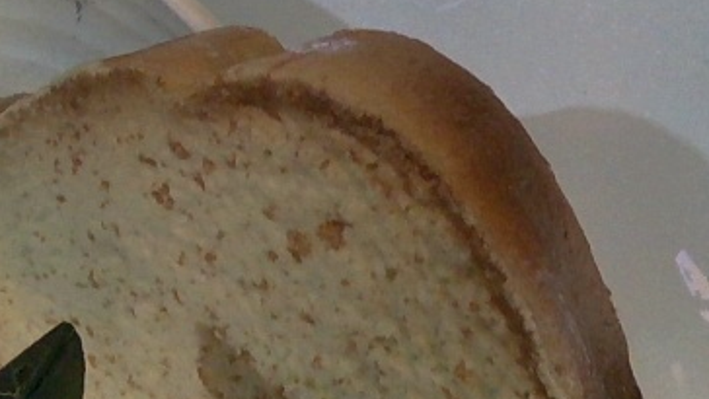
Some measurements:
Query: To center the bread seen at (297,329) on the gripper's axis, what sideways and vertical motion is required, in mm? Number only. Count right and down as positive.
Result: [-13, -3]
